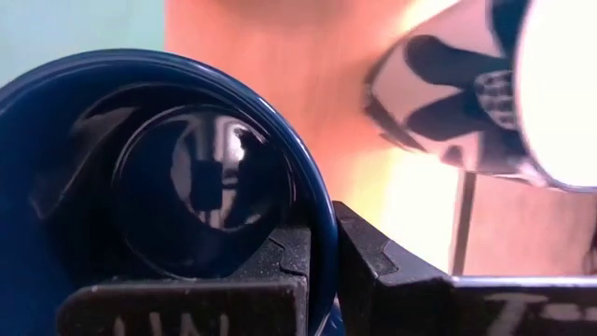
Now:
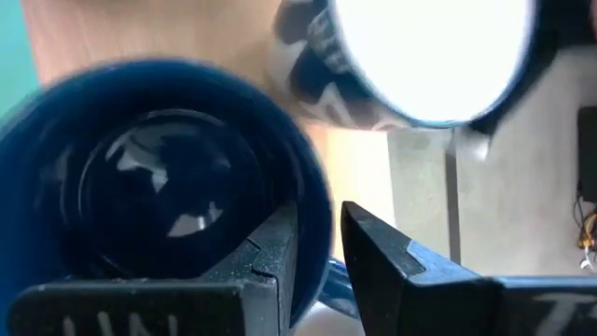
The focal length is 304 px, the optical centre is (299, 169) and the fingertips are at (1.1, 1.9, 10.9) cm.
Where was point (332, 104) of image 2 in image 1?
[464, 146]
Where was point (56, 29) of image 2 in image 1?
[192, 24]
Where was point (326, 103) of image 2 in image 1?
[456, 143]
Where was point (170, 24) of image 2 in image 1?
[287, 31]
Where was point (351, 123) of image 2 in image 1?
[473, 165]
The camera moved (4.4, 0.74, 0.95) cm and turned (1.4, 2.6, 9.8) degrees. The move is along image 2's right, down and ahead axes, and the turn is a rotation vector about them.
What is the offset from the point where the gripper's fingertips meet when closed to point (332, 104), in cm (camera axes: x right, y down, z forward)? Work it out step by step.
Match in image 1: (464, 146)
Lens distortion: small
Corrected for the turn = (464, 146) rotated by (-1.4, -2.6, -9.8) degrees = (441, 128)
Disparity in x = 441 - 332 = 109 px
Pixels from centre = 441 - 299 = 142 px
Depth = (focal length × move right - pixels from centre × move ahead) / disparity = (304 × 4.4 - 142 × 0.95) / 109 = (1337.6 - 134.9) / 109 = 1202.7 / 109 = 11.0 cm
Right of the camera = (x - centre x) × depth / focal length = (332 - 299) × 11.0 / 304 = 1.2 cm
Down from the camera = (y - centre y) × depth / focal length = (104 - 169) × 11.0 / 304 = -2.4 cm
Offset = (right, down, depth) - fingertips = (1.2, -2.4, 11.0) - (1.1, 1.9, 10.9) = (0.1, -4.3, 0.1) cm
Between the fingers? no
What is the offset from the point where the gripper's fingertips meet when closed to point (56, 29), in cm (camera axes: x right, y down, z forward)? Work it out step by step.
Match in image 1: (192, 24)
Lens distortion: small
Corrected for the turn = (192, 24) rotated by (-1.4, -2.6, -9.8) degrees = (155, 52)
Disparity in x = 155 - 56 = 99 px
Pixels from centre = 155 - 299 = -144 px
Depth = (focal length × move right - pixels from centre × move ahead) / disparity = (304 × 4.4 - (-144) × 0.95) / 99 = (1337.6 - (-136.8)) / 99 = 1474.4 / 99 = 14.9 cm
Right of the camera ≈ -12.1 cm
Down from the camera ≈ -7.0 cm
Offset = (right, down, depth) - fingertips = (-12.1, -7.0, 14.9) - (1.1, 1.9, 10.9) = (-13.2, -8.9, 4.0) cm
Between the fingers? no
